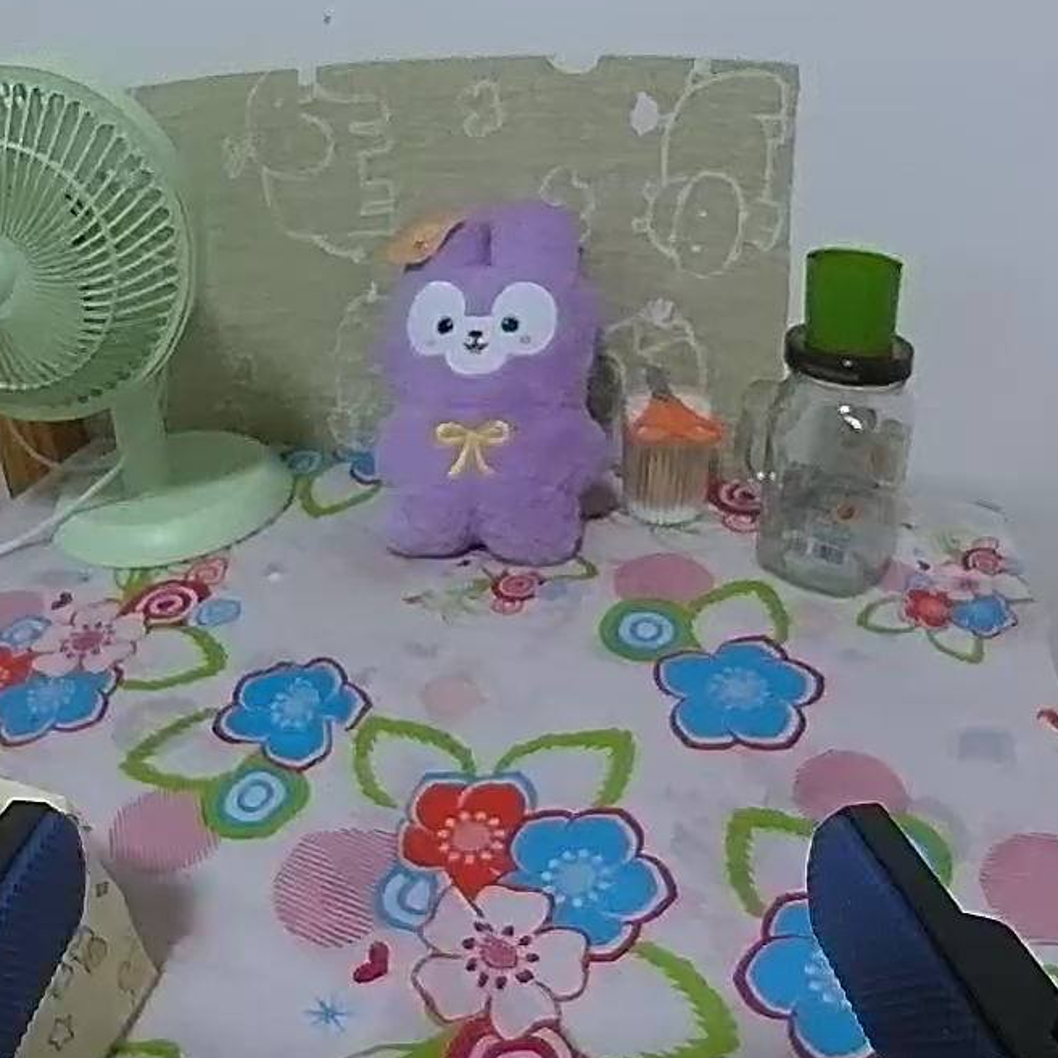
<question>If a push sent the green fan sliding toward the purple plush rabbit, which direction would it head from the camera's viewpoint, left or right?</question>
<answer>right</answer>
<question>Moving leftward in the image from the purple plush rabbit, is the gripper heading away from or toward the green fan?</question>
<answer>toward</answer>
